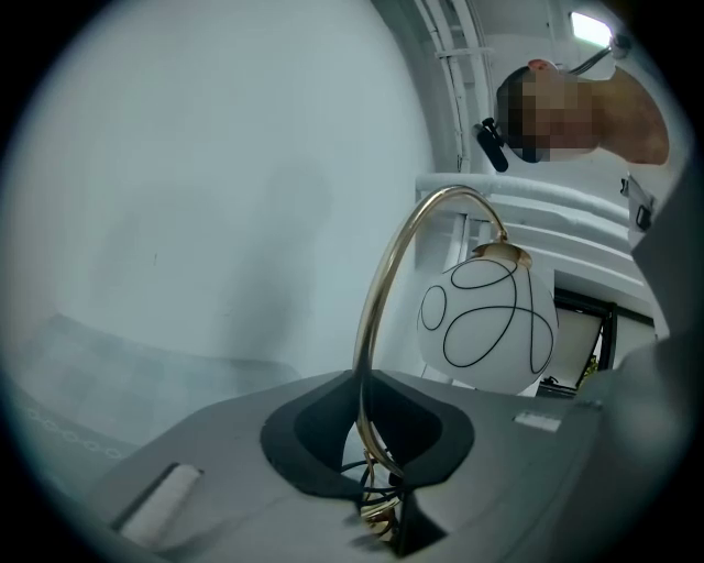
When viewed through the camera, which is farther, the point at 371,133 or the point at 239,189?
the point at 371,133

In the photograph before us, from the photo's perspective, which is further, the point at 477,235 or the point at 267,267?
the point at 477,235

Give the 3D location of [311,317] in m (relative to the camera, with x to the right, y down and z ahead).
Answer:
(-0.137, 0.119, 0.531)

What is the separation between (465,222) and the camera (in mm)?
1092

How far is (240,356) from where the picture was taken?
35.2cm

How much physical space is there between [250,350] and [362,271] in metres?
0.509

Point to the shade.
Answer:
(486, 324)

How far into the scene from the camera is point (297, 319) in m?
0.486

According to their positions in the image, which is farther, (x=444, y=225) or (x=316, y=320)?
(x=444, y=225)

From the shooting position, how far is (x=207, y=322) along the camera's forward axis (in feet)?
0.929

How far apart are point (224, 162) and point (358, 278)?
0.581 m

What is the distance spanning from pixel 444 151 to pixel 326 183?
1.732m

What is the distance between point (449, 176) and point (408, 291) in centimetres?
87.9

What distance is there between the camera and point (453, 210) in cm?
110.3

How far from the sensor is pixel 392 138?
0.701 meters

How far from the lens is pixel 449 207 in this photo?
3.647ft

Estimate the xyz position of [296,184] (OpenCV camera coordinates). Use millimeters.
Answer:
(-151, -259, 393)

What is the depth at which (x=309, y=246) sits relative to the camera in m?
0.476

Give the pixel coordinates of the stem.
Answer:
(369, 331)
